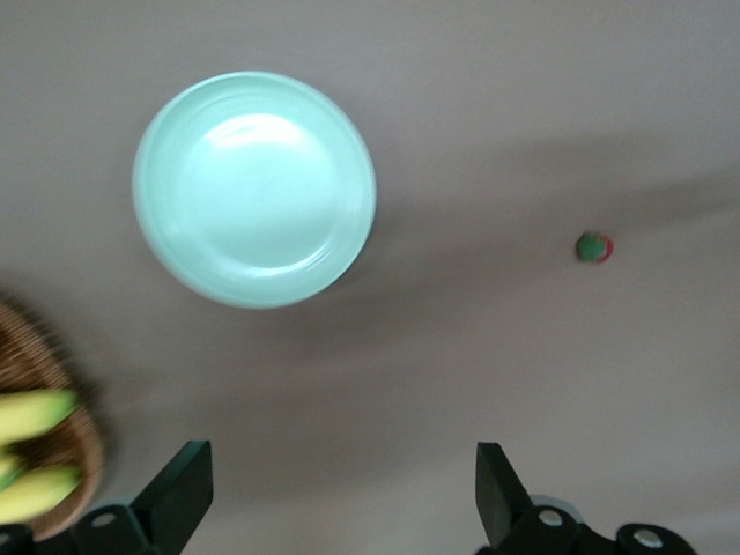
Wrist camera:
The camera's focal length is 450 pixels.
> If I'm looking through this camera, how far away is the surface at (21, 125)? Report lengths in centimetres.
36.8 cm
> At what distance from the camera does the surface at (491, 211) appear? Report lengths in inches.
17.2 in
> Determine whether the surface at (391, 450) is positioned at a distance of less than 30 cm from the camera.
No
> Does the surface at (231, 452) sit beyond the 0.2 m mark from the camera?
Yes
